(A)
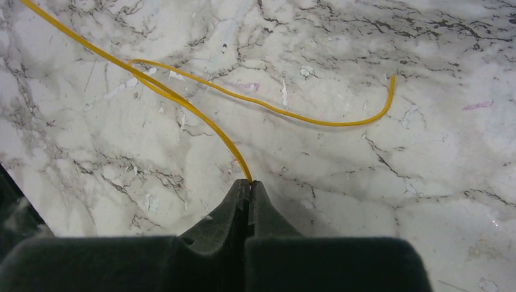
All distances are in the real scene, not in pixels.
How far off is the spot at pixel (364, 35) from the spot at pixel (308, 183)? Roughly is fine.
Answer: approximately 0.08m
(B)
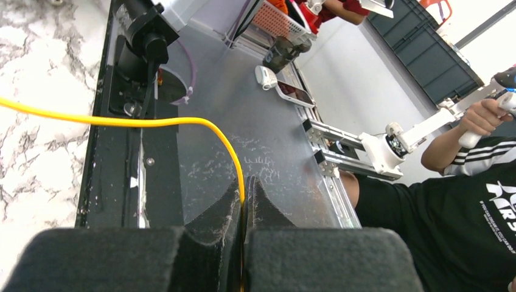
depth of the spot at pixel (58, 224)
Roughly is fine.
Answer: approximately 0.29m
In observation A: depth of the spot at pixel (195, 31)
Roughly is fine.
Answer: approximately 0.20m
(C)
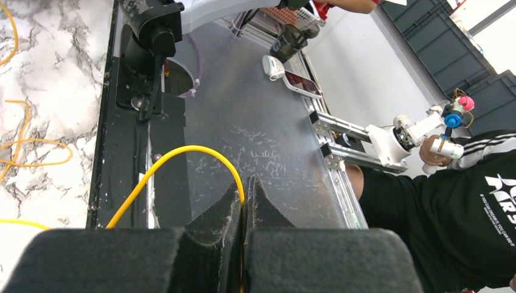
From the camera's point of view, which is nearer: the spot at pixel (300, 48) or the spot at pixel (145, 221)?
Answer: the spot at pixel (145, 221)
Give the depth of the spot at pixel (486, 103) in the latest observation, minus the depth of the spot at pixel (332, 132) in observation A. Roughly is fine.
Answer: 1.48m
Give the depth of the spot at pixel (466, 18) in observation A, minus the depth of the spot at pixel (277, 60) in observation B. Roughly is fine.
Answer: -0.66m
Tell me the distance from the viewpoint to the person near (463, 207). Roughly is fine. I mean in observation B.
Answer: approximately 0.82m
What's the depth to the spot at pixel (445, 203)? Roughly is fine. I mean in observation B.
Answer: approximately 0.87m
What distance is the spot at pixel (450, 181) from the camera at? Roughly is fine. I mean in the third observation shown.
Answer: approximately 0.91m
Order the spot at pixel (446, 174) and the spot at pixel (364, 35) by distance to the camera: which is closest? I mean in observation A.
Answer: the spot at pixel (446, 174)
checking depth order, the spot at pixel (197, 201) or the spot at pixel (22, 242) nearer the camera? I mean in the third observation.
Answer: the spot at pixel (22, 242)
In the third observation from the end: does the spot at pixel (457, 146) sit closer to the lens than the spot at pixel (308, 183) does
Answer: yes
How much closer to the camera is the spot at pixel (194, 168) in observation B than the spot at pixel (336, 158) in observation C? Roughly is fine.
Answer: 0.26m
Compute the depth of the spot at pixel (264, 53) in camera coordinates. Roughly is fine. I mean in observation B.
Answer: approximately 0.89m
